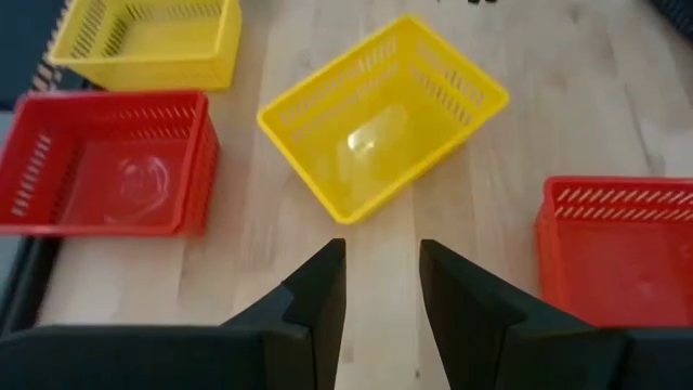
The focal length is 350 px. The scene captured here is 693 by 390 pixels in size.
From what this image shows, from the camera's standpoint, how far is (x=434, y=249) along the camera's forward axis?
0.096 m

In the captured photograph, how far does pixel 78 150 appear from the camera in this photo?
30.7cm

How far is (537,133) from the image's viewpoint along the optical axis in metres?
0.296

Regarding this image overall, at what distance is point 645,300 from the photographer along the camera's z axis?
24.3 centimetres

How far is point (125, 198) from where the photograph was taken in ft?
0.972

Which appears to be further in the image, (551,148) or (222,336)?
(551,148)

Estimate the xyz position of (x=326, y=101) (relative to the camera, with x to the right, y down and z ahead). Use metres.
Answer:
(-0.019, -0.080, 0.288)

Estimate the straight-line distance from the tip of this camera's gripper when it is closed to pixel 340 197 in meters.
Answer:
0.182

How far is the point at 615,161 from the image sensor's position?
282mm

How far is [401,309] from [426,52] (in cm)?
20.3

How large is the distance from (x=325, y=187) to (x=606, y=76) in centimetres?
27.0

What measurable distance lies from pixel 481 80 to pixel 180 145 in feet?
0.839

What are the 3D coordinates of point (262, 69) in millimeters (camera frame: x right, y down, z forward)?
(-86, -127, 346)

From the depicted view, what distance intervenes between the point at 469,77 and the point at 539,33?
0.443 ft

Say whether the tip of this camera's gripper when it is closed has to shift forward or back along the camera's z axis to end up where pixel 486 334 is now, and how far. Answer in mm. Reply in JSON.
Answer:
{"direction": "back", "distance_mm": 47}

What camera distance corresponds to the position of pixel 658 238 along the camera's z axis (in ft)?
0.841

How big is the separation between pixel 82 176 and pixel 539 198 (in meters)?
0.387

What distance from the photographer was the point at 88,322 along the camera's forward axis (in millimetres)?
271

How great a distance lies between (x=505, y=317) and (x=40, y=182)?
35.0 centimetres

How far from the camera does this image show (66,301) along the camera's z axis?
0.913 feet

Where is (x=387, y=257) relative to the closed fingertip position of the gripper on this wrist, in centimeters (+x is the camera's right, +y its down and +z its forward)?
(1.9, 2.6, 16.1)

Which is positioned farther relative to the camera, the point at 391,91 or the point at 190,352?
the point at 391,91

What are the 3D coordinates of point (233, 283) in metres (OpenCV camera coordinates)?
(-0.090, 0.066, 0.273)

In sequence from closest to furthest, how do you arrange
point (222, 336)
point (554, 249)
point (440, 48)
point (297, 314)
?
point (222, 336) → point (297, 314) → point (554, 249) → point (440, 48)

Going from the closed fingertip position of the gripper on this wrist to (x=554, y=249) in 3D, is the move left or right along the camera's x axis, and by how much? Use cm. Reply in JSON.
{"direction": "right", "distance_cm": 11.5}

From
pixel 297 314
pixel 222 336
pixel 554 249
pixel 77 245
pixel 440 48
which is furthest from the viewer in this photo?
pixel 77 245

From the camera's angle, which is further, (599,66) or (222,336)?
(599,66)
